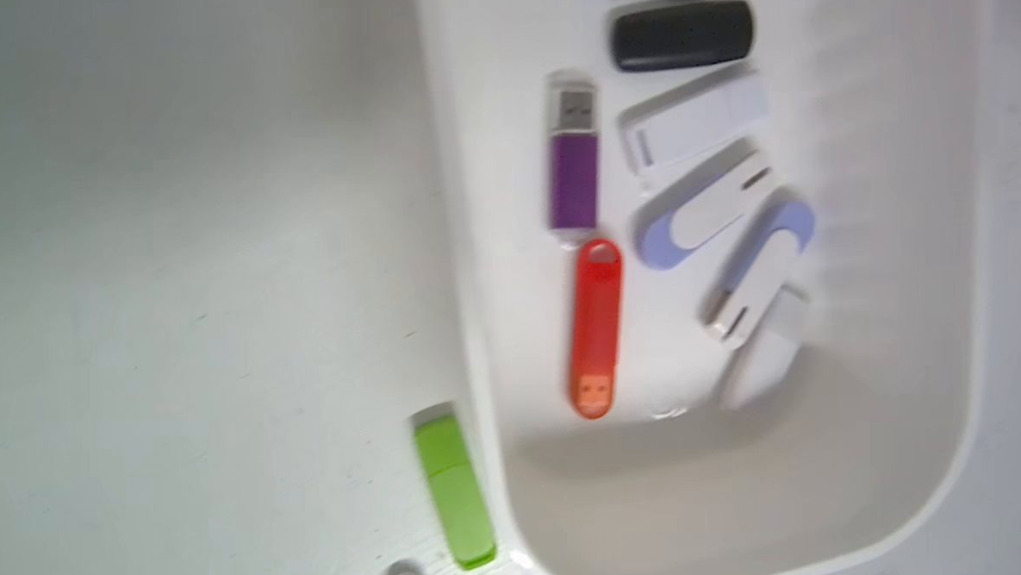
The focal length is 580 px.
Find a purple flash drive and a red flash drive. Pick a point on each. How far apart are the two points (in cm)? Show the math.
Purple flash drive: at (572, 91), depth ≈ 20.6 cm
Red flash drive: at (600, 257), depth ≈ 21.7 cm
Offset in the image plane ≈ 5.5 cm
Depth offset = 21.7 - 20.6 = 1.1 cm
Total distance = sqrt(offset in the image plane^2 + depth offset^2) = sqrt(5.5^2 + 1.1^2) = 5.6 cm
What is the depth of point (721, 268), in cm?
23.1
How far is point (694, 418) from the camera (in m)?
0.240
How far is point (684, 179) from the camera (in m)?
0.222
